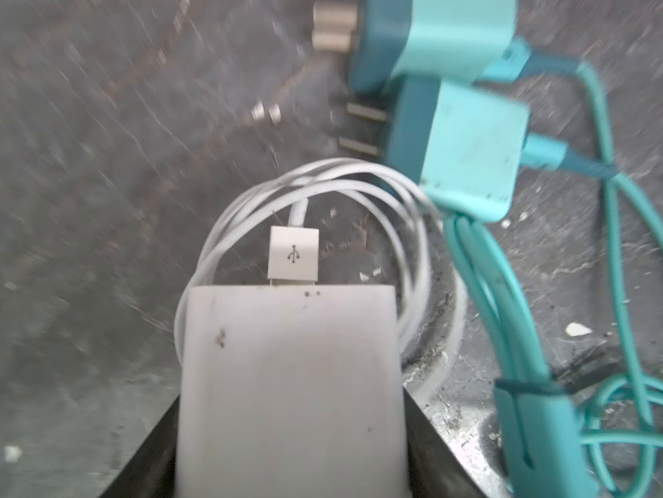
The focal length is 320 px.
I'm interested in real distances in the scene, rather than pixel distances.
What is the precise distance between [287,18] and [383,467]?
0.152 meters

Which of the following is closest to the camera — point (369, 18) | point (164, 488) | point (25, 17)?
point (164, 488)

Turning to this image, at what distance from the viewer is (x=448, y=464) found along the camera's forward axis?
0.074 meters

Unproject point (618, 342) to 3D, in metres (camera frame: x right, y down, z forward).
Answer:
(0.111, 0.033, 0.144)

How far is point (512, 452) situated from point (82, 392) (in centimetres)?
15.3

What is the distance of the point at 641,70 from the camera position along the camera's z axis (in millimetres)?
143

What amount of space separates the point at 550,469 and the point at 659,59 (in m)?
0.163

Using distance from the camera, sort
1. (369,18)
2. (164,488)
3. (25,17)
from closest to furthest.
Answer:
(164,488), (369,18), (25,17)

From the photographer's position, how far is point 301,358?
0.070 metres

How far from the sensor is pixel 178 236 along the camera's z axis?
0.131 metres

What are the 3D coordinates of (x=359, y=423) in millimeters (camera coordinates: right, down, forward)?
(5, 33, 71)

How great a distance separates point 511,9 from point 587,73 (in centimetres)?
5.2

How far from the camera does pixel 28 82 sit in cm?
12.6

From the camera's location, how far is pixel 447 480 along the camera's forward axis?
0.071 m

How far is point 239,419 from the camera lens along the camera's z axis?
0.066m

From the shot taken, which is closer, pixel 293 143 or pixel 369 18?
pixel 369 18

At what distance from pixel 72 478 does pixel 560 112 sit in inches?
9.71

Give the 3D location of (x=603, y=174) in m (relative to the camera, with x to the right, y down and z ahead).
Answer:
(0.098, -0.026, 0.128)

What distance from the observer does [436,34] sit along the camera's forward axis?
9.8cm

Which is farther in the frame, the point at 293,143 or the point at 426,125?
the point at 293,143

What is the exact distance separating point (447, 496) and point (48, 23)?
0.700 feet

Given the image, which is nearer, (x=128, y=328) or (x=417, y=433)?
(x=417, y=433)

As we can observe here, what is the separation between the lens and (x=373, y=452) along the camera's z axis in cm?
7.0
